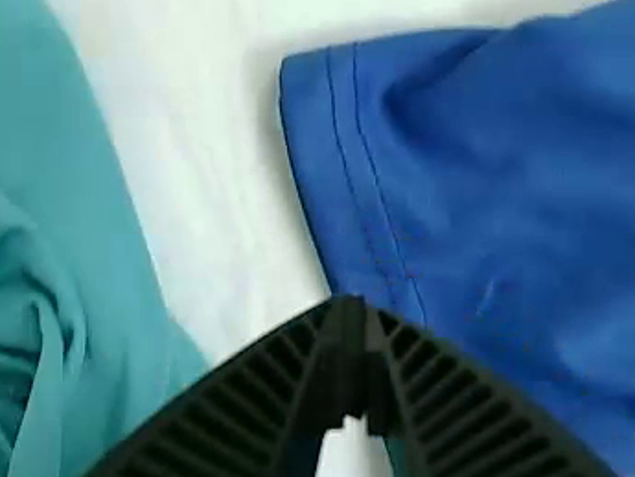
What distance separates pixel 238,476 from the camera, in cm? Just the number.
9.5
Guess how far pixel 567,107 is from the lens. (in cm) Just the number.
20.7
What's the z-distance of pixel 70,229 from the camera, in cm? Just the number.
21.9
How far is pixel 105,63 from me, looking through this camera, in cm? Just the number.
23.9
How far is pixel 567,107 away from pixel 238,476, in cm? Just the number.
14.6
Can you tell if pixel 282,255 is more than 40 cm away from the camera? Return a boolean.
false
